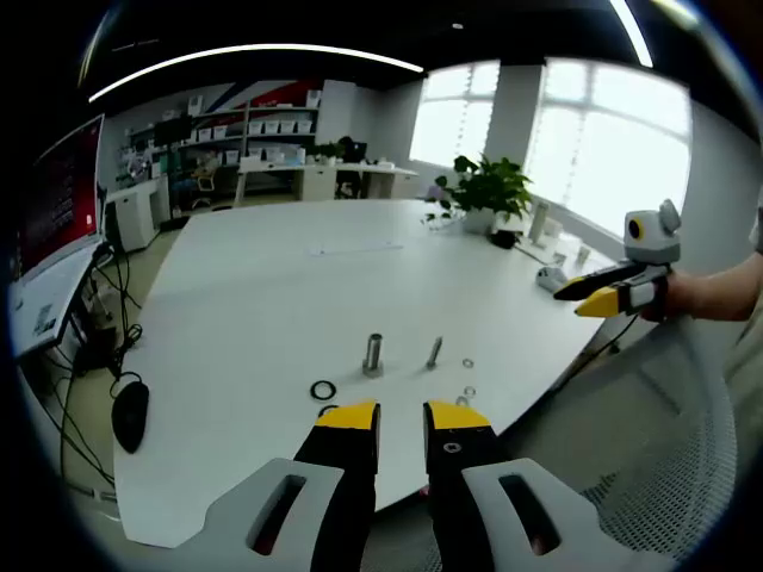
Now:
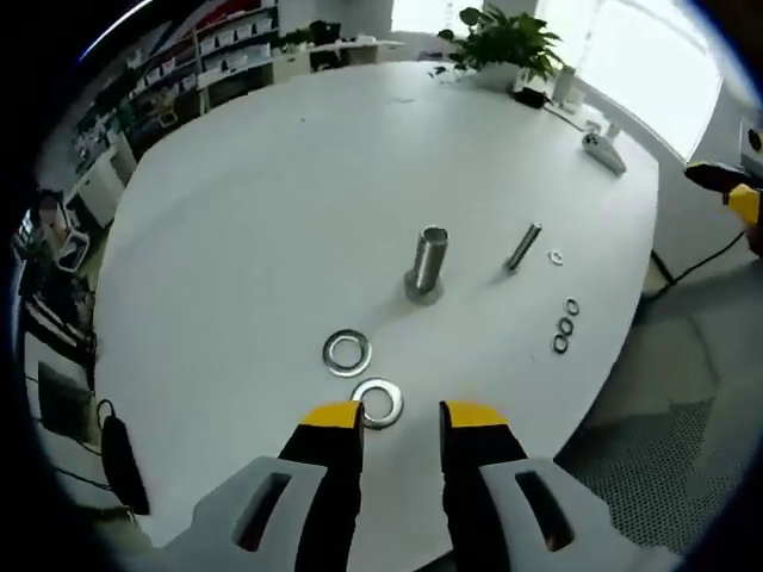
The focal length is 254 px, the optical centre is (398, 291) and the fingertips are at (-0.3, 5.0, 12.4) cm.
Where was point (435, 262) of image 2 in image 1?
[376, 353]
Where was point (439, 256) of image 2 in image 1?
[377, 350]
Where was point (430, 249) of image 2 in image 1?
[373, 345]
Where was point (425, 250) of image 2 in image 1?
[371, 346]
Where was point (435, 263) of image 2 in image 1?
[376, 354]
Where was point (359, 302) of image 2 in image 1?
[335, 370]
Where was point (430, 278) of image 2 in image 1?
[374, 362]
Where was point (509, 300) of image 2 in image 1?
[425, 382]
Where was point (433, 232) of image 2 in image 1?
[375, 336]
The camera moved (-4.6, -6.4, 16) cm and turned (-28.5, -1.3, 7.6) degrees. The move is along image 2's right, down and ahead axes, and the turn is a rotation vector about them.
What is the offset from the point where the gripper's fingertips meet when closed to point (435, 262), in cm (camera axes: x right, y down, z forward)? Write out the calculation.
In image 1: (376, 353)
Lens distortion: small
With the camera's turn undone = (376, 353) rotated by (28.5, 1.3, -7.6) degrees = (382, 226)
Shift in x = 382 - 435 = -53 px
Pixels from centre = 382 - 398 = -16 px
Depth = (focal length * move right - pixels from centre * move ahead) / shift = (254 * (-4.6) - (-16) * 16) / (-53) = (-1168.4 - (-256)) / (-53) = -912.4 / (-53) = 17.2 cm
Right of the camera = (x - centre x) * depth / focal length = (435 - 398) * 17.2 / 254 = 2.5 cm
Down from the camera = (y - centre y) * depth / focal length = (262 - 291) * 17.2 / 254 = -2.0 cm
From the fingertips = (right, down, depth) - fingertips = (2.5, -2.0, 17.2) - (-0.3, 5.0, 12.4) = (2.8, -7.0, 4.8) cm
Is that point where the fingertips would close? no
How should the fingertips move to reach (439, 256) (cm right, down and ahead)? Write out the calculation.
In image 1: (377, 350)
Lens distortion: small
With the camera's turn undone = (377, 350) rotated by (28.5, 1.3, -7.6) degrees = (382, 223)
Shift in x = 382 - 439 = -57 px
Pixels from centre = 382 - 398 = -16 px
Depth = (focal length * move right - pixels from centre * move ahead) / shift = (254 * (-4.6) - (-16) * 16) / (-57) = (-1168.4 - (-256)) / (-57) = -912.4 / (-57) = 16.0 cm
Right of the camera = (x - centre x) * depth / focal length = (439 - 398) * 16.0 / 254 = 2.6 cm
Down from the camera = (y - centre y) * depth / focal length = (256 - 291) * 16.0 / 254 = -2.2 cm
From the fingertips = (right, down, depth) - fingertips = (2.6, -2.2, 16.0) - (-0.3, 5.0, 12.4) = (2.9, -7.2, 3.6) cm
Is that point where the fingertips would close? no
